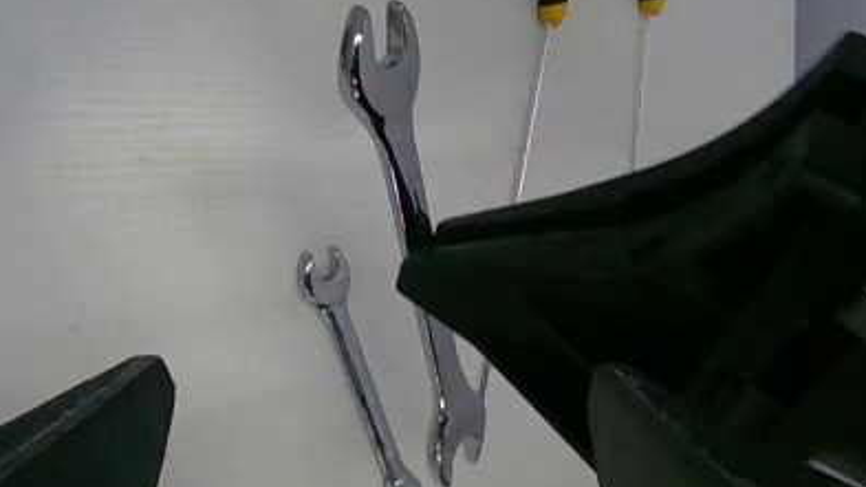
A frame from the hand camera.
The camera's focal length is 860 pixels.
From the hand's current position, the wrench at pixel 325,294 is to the left.
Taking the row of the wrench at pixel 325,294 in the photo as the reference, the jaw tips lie below it.
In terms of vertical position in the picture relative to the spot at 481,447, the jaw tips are further up.
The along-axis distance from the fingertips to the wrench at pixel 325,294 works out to 0.14 metres.
